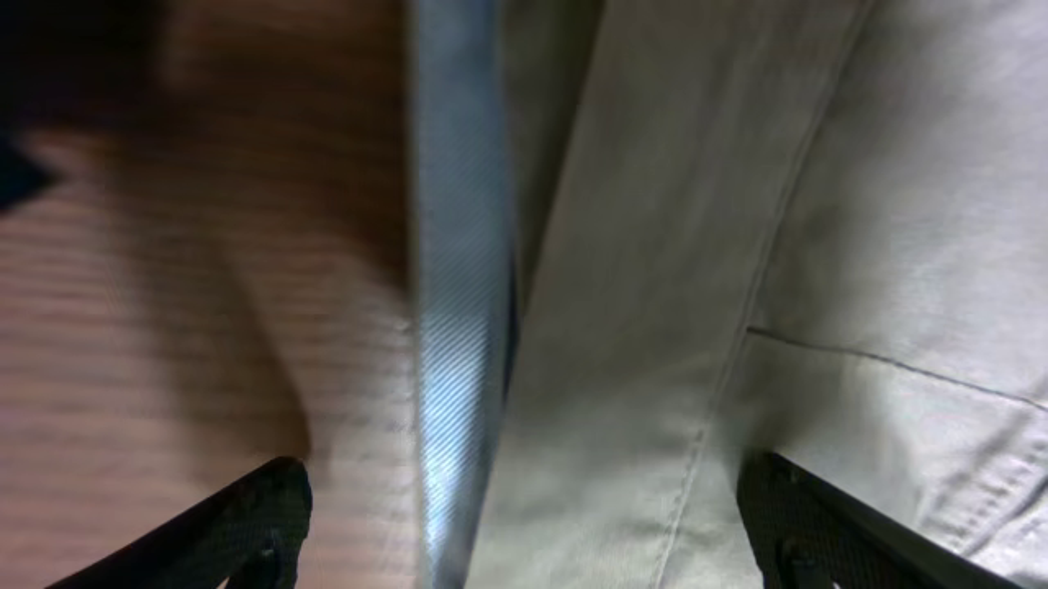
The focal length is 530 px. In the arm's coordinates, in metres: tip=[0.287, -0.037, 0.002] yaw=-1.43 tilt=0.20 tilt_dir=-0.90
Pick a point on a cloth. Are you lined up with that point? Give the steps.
Cloth: pixel (788, 293)
Spot straight below the gripper: (515, 453)
Offset right in the picture ≈ 0.048 m
Offset up in the picture ≈ 0.033 m
Picture right, in the arm's axes = (cos(yaw), sin(yaw)) = (cos(-1.43), sin(-1.43)) = (0.140, -0.990)
Picture up, in the arm's axes = (-sin(yaw), cos(yaw)) = (0.990, 0.140)
Move = offset right × picture right + offset up × picture up = 0.048 × (0.140, -0.990) + 0.033 × (0.990, 0.140) = (0.039, -0.043) m
New position = tip + move = (0.287, -0.037) + (0.039, -0.043) = (0.326, -0.080) m
Length of the move = √(0.039² + (-0.043)²) = 0.058 m
Lined up (within 0.02 m)? 0.058 ≥ 0.02, so no
